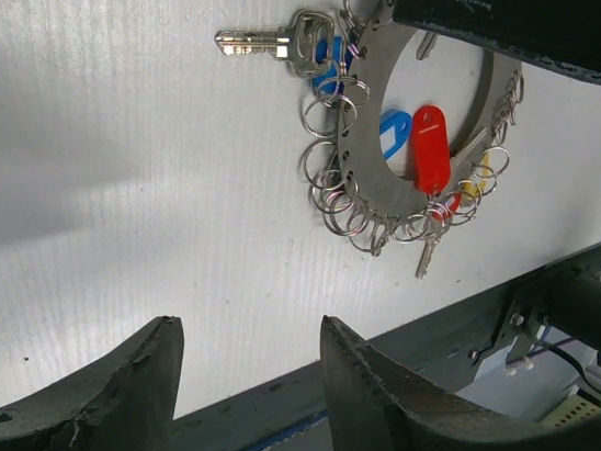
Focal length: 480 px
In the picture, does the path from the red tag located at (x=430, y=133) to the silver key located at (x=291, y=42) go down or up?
up

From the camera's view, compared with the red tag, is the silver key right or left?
left

